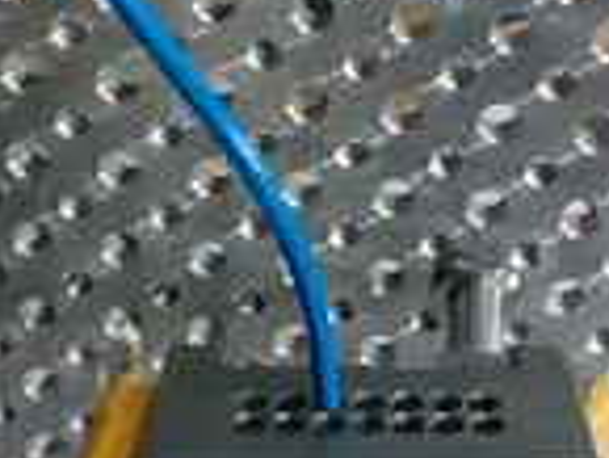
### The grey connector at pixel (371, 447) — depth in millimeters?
121 millimeters.

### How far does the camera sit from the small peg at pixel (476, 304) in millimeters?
270 millimeters.

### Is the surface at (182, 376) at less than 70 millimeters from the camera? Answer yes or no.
No.

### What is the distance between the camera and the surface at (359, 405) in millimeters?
127 millimeters.

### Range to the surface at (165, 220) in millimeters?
284 millimeters.

